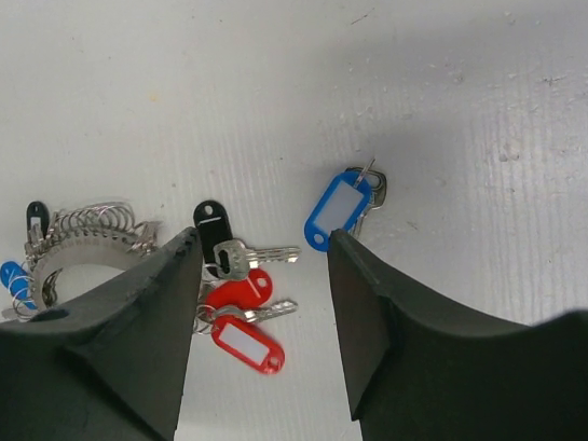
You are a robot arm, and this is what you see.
In the frame, the silver key at (244, 259) relative to the blue-tagged key at (343, 203) is on the left.
Vertical direction of the blue-tagged key at (343, 203) from the red tag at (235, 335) in the frame: up
From the camera's view, relative to the red tag, the blue-tagged key at (343, 203) is on the right.
